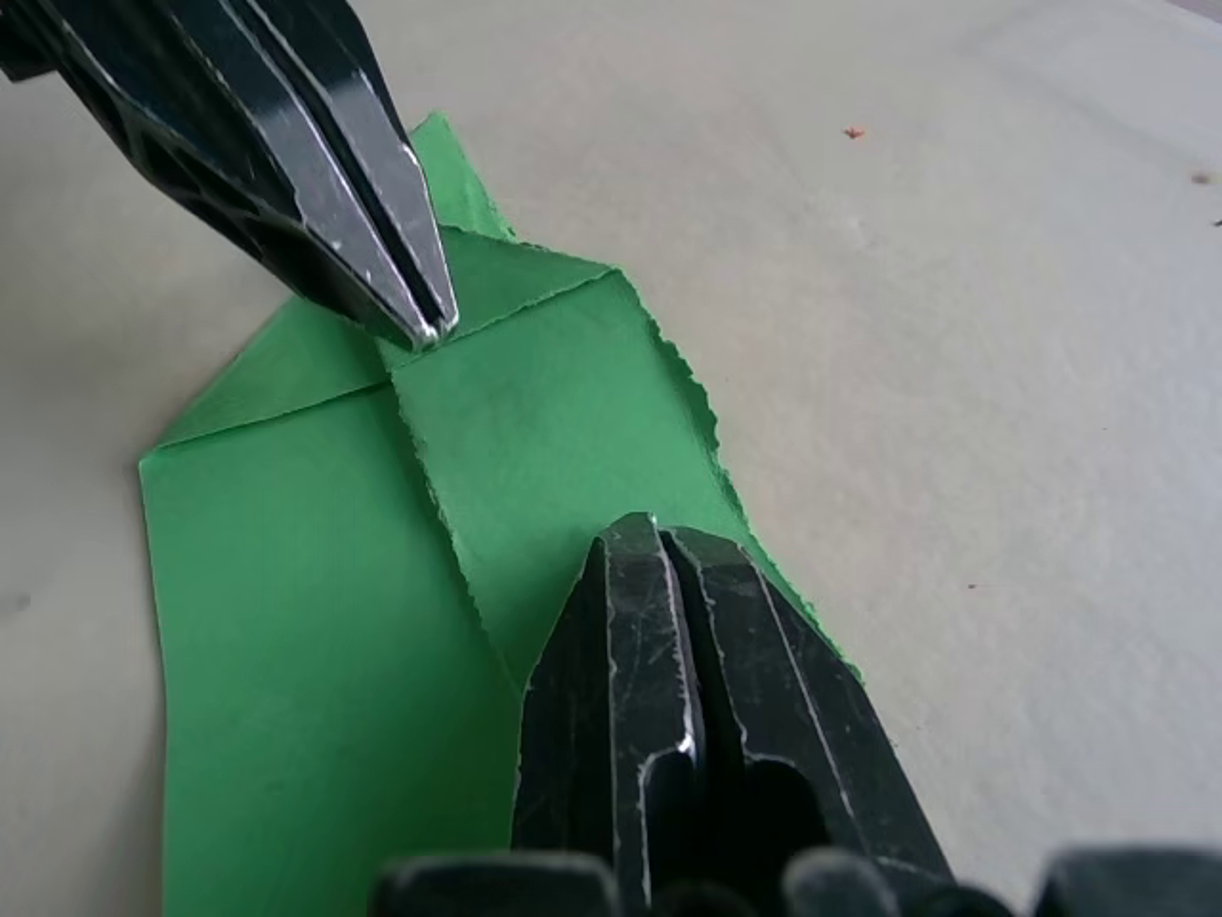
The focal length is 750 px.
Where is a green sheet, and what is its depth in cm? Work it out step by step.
Pixel: (375, 516)
Endpoints: (166, 830), (634, 292)
Size in pixels = sqrt((634 - 166)**2 + (830 - 292)**2) = 713 px
True size ~ 10.7 cm
Depth = focal length * true size / size in pixels = 750 * 10.7 / 713 = 11.3 cm
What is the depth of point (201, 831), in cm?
9.1
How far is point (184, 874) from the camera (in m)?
0.089
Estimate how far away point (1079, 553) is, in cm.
11.1
